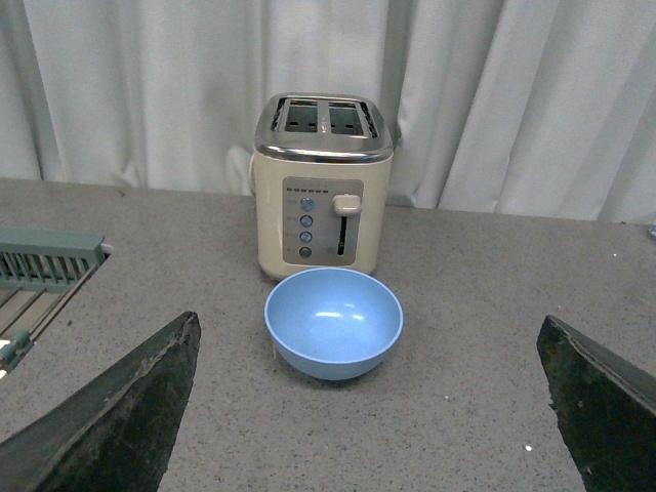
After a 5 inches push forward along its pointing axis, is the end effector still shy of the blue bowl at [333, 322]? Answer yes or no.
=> yes
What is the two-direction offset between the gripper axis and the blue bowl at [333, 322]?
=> 0.1 inches left, 9.0 inches down
